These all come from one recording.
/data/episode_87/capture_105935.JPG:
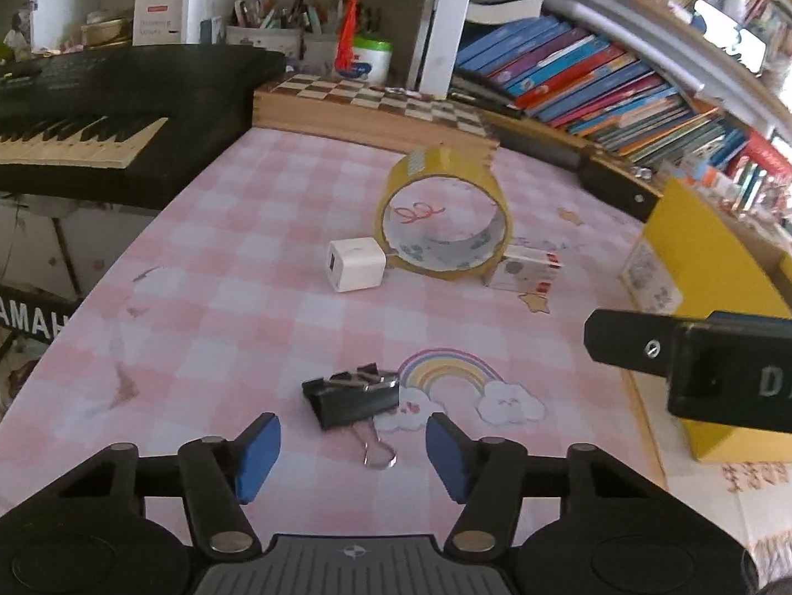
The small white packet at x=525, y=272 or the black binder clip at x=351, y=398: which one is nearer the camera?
the black binder clip
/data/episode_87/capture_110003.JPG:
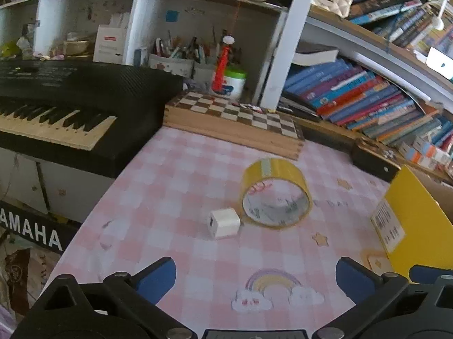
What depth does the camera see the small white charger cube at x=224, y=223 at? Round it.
29 cm
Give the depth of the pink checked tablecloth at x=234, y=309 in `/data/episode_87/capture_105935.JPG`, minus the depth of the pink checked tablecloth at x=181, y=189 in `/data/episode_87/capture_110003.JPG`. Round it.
-11 cm
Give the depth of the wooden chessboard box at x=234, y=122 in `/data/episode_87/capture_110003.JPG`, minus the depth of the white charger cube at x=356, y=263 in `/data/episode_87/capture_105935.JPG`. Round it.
23 cm
